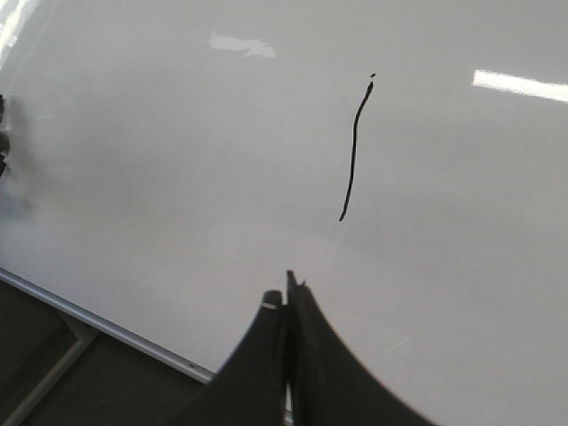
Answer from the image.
The camera sees the spot at (77, 161) at a depth of 524mm.
Of the spot at (176, 204) and the spot at (483, 54), the one with the larger depth is the spot at (176, 204).
The z-distance from the camera to the spot at (41, 185) is 560mm.
